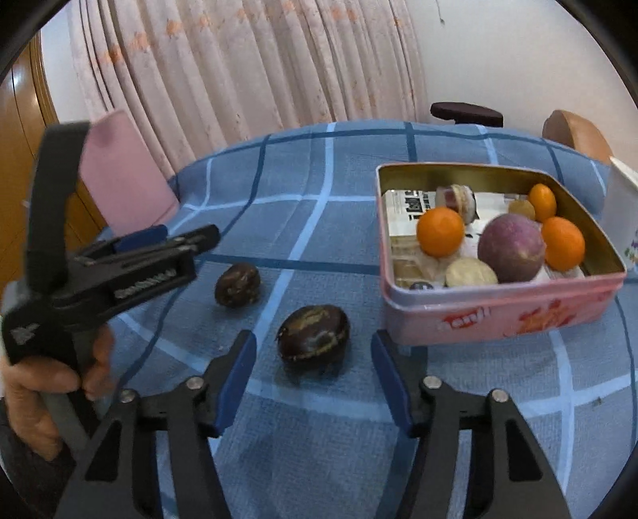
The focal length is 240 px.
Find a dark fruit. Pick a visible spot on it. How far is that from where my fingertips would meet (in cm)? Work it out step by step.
Where the fingertips would meet: pixel (313, 340), depth ~ 12.9 cm
Dark fruit: pixel (238, 285), depth ~ 16.8 cm
Forward = object depth - fingertip depth = 16.8 - 12.9 = 3.9 cm
Right of the fingertips ~ -5.3 cm
Down from the fingertips ~ -2.8 cm
Straight-line distance = sqrt(forward**2 + right**2 + down**2) = sqrt(3.9**2 + (-5.3)**2 + (-2.8)**2) = 7.2 cm
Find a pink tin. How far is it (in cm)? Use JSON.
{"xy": [463, 314], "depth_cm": 10.2}
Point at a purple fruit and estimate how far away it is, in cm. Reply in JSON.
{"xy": [510, 244], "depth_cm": 10.6}
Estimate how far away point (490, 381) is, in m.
0.098
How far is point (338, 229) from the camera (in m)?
0.223
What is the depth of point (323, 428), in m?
0.109
